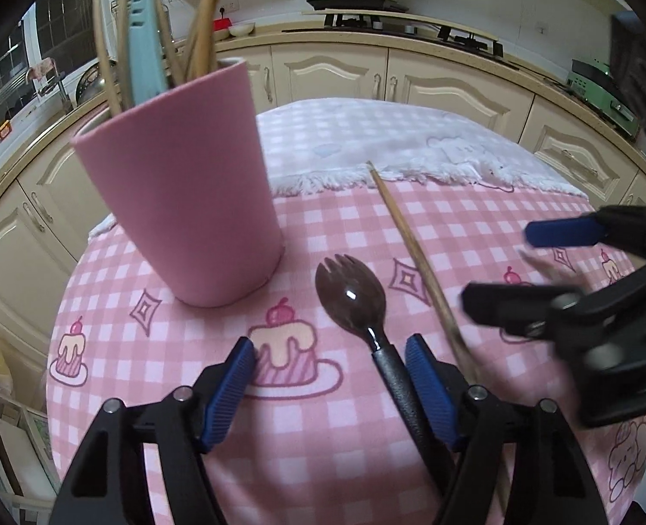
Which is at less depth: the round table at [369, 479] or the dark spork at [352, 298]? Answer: The round table
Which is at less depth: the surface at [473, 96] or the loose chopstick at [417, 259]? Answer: The loose chopstick at [417, 259]
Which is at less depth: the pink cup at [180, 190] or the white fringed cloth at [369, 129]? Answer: The pink cup
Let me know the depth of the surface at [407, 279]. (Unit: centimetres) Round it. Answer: 14 cm
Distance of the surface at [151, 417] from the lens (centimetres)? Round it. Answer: 6 cm
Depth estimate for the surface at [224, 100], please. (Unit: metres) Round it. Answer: 0.07 m
